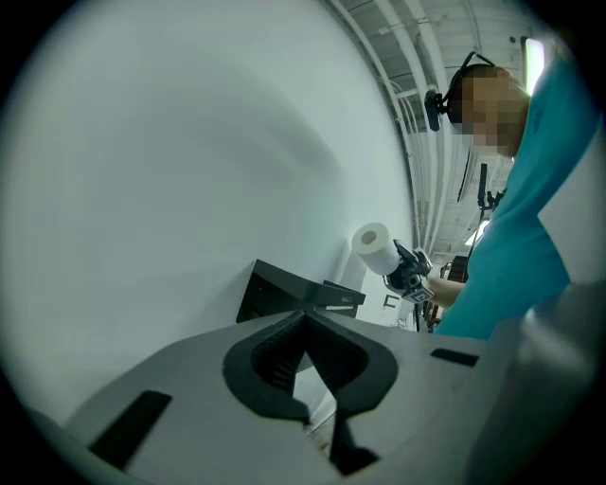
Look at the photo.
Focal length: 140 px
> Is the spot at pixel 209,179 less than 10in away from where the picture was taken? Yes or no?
Yes.
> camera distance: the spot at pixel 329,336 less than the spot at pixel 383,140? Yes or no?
Yes.
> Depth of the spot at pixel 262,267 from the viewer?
6.8in.
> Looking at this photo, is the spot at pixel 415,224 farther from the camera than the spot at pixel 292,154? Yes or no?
Yes.
